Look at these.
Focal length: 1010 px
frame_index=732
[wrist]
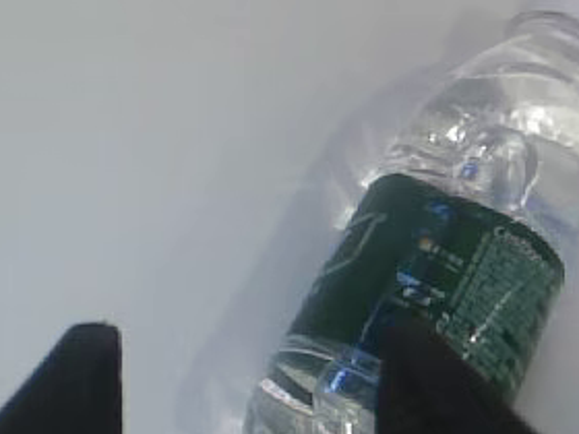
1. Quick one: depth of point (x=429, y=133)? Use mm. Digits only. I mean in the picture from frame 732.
296
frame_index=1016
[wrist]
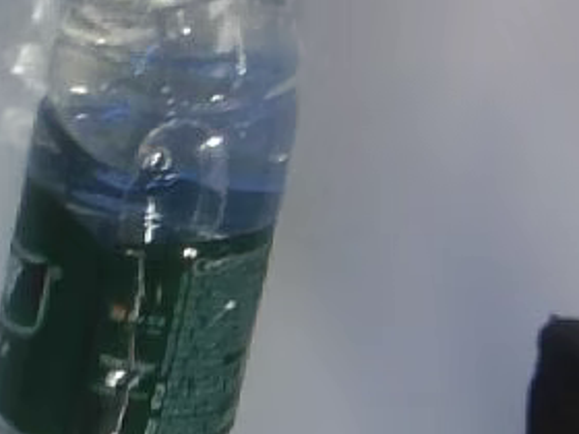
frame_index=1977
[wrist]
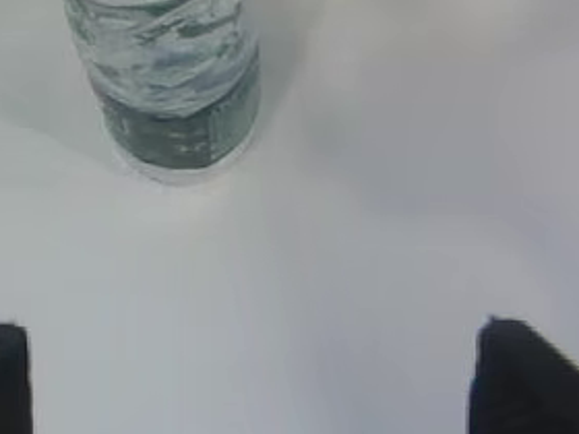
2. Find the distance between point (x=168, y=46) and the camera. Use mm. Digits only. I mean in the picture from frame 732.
357
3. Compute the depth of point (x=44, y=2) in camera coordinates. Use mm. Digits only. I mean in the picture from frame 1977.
418
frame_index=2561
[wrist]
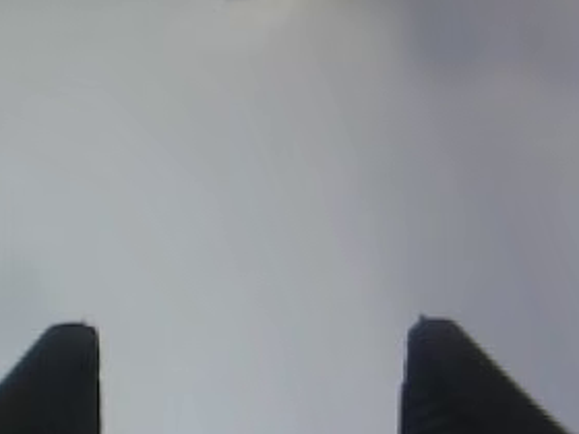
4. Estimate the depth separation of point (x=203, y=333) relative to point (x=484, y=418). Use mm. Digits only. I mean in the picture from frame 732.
218
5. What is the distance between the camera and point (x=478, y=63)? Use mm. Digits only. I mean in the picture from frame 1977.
413
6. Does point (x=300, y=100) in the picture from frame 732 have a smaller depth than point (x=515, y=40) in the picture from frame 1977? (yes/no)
yes
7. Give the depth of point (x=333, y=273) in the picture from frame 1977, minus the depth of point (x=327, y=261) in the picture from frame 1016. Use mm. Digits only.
100
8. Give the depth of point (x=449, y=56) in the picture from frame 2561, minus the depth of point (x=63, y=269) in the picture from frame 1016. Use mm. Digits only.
119
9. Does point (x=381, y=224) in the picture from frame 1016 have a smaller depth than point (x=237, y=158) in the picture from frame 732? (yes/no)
yes
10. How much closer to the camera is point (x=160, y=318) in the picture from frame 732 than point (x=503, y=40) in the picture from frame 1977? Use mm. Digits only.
100
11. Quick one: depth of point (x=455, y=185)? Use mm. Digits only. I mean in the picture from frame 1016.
287
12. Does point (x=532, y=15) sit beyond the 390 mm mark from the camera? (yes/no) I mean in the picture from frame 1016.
no
